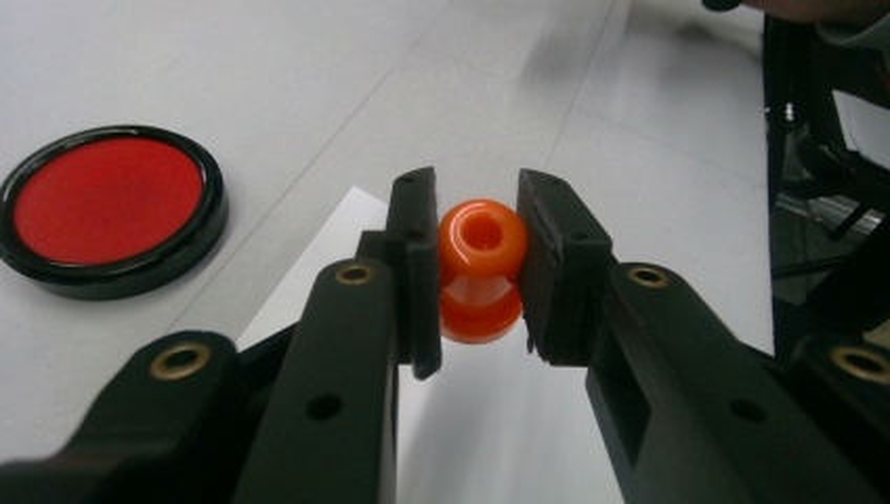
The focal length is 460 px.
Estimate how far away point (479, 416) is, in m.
0.146
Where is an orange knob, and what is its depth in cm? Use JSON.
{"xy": [483, 242], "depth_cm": 10.0}
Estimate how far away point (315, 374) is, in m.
0.055
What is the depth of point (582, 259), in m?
0.079
